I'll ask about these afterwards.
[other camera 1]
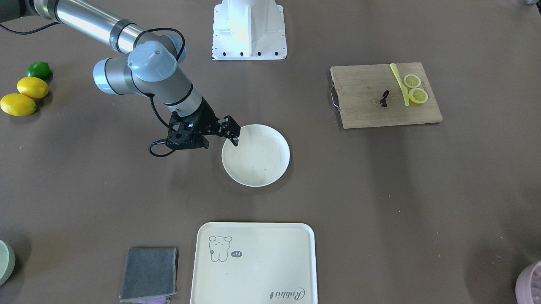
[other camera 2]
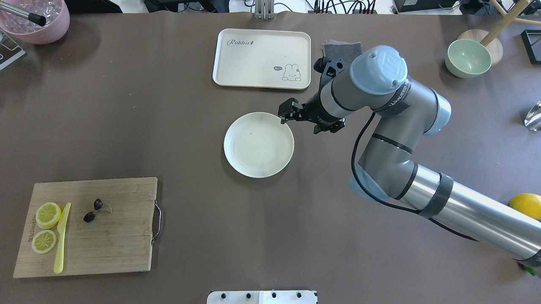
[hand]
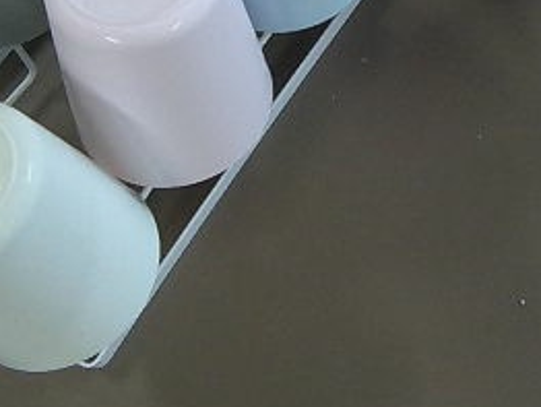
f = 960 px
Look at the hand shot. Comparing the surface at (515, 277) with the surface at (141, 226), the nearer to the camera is the surface at (141, 226).
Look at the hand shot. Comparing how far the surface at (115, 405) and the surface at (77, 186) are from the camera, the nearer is the surface at (77, 186).
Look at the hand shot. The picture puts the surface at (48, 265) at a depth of 0.310 meters.
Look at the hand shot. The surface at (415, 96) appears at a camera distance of 0.450 meters.
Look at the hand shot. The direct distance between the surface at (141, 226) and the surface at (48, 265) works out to 0.048 meters.
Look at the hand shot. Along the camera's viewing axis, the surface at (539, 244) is 0.428 meters out.
